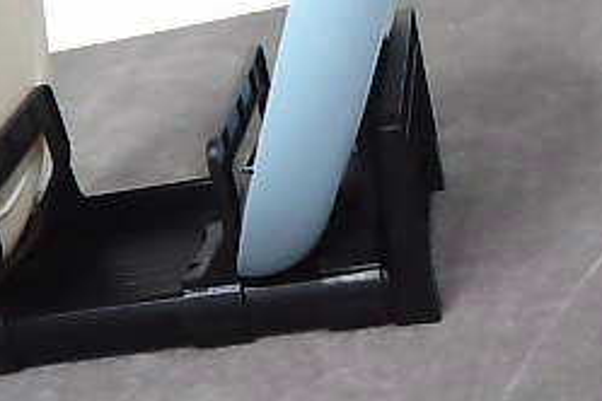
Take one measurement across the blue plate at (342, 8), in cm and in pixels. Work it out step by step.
Actual size ≈ 3.0 cm
Edge pixels: (291, 9), (385, 32)
Size in the image = √((385 - 291)² + (32 - 9)²) = 97 px
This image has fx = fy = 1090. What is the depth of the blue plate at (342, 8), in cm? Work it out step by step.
Depth = focal length × actual size / size in the image = 1090 × 3.0 / 97 = 33.7 cm
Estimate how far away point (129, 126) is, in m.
0.631
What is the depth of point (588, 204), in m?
0.433
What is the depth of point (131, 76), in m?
0.706
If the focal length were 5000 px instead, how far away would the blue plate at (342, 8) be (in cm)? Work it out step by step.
Depth = focal length × actual size / size in the image = 5000 × 3.0 / 97 = 154.6 cm
